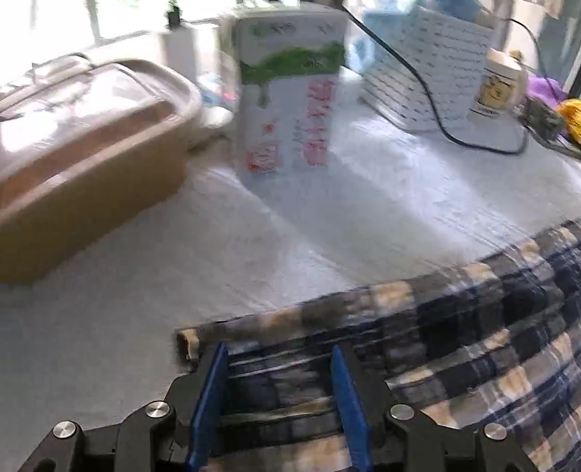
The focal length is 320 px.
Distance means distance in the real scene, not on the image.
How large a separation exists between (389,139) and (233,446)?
0.794ft

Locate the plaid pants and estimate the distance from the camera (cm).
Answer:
(542,342), 12.0 cm

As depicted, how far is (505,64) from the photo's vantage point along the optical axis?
10.03 inches

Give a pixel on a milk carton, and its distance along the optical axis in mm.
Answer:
(287, 92), 165 mm

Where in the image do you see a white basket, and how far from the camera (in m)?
(434, 66), 0.213 m

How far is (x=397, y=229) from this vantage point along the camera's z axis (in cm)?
18.6

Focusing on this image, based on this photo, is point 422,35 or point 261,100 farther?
point 422,35

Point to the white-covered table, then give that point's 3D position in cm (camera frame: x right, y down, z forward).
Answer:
(334, 217), at (2.6, -1.1, 18.8)

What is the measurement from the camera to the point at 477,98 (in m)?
0.276

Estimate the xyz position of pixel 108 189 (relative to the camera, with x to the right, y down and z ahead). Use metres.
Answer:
(-0.092, -0.026, 0.143)

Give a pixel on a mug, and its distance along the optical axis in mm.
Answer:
(498, 90), 261 mm

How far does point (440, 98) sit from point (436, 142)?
4.1cm

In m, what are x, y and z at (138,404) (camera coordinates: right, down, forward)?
(-0.064, 0.070, 0.110)

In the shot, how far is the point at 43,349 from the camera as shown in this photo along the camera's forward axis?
116 millimetres

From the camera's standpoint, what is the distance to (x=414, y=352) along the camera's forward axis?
0.391ft

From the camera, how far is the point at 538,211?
0.218m

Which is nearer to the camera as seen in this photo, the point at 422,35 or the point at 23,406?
the point at 23,406

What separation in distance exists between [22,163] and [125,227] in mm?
75

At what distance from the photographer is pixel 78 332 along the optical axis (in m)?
0.126

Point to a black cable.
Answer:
(435, 111)

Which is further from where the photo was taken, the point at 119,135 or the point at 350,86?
the point at 350,86

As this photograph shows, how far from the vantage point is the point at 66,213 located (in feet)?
0.425

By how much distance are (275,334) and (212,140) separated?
0.538ft
